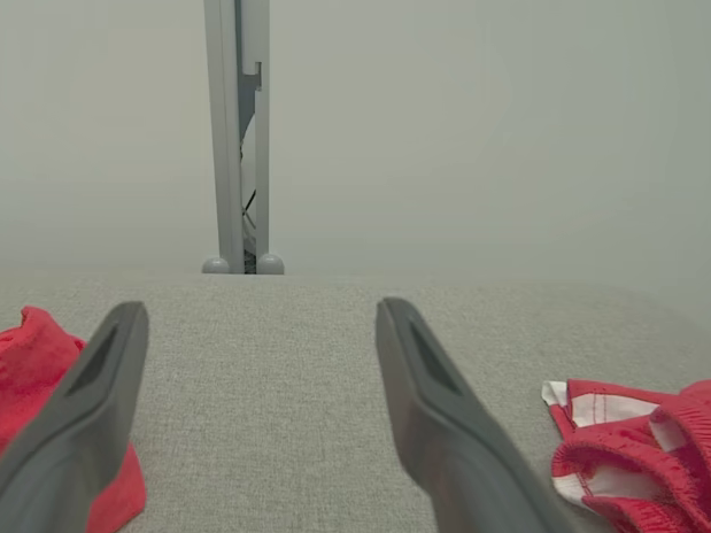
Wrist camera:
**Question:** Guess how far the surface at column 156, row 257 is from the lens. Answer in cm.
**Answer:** Roughly 78.4 cm.

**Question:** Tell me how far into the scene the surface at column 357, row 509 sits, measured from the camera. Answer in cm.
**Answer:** Roughly 27.2 cm.

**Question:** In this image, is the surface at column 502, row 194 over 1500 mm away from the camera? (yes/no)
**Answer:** No.

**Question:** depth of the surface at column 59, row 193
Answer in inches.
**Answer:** Roughly 28.2 in.

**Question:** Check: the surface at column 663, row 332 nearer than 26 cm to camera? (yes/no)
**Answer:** No.

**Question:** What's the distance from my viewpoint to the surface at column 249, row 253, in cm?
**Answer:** Roughly 82.4 cm.

